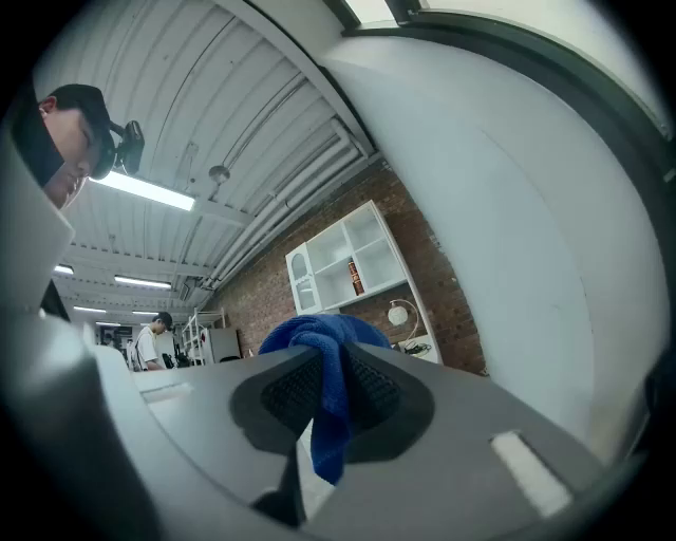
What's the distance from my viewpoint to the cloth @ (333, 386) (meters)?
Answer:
0.093 meters.
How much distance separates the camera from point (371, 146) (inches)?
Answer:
I'd estimate 59.9 inches.
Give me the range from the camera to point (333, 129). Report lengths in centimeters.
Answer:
142.6 centimeters, roughly.
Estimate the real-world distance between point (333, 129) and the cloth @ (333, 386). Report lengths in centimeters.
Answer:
My estimate is 205.3 centimeters.
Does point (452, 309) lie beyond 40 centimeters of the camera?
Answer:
Yes.
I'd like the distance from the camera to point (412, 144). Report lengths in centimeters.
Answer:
Its depth is about 57.0 centimeters.
